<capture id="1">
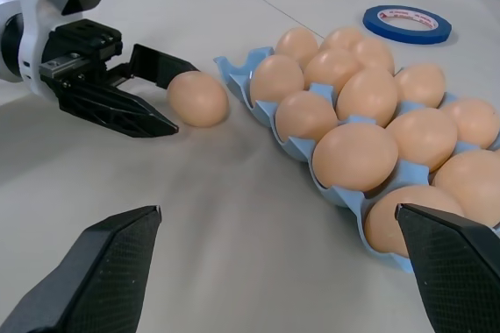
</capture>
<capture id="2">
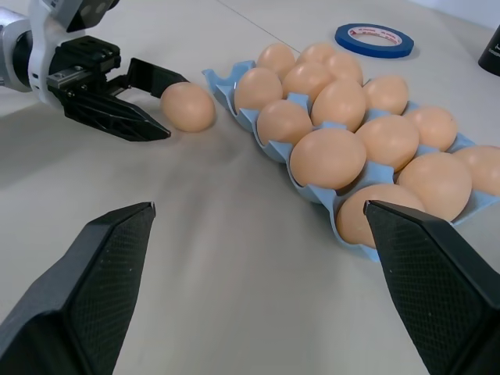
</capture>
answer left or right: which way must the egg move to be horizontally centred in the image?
left
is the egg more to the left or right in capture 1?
right
